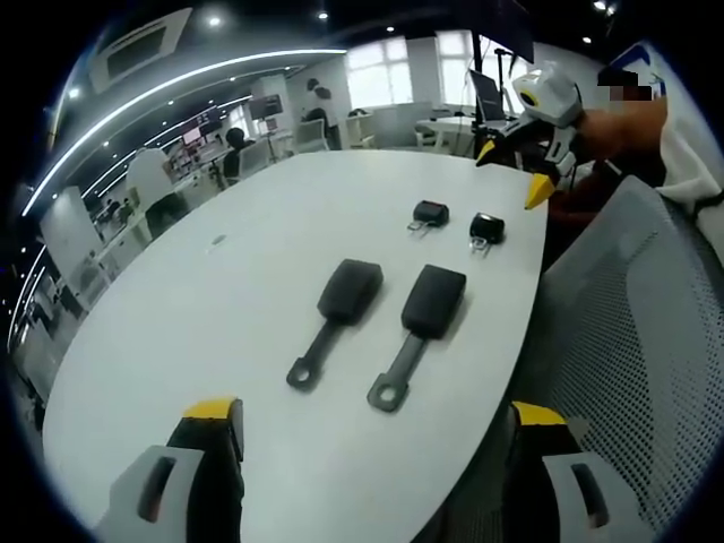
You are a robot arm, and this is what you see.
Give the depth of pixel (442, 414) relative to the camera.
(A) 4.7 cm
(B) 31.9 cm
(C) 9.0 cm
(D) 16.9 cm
(D) 16.9 cm
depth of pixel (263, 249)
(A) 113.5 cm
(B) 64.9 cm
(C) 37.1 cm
(C) 37.1 cm
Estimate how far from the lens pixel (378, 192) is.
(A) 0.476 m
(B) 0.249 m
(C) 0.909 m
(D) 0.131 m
(A) 0.476 m
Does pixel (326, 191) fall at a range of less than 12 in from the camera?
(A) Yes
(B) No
(B) No
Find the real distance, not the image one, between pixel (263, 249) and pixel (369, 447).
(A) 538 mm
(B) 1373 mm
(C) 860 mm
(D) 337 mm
(D) 337 mm
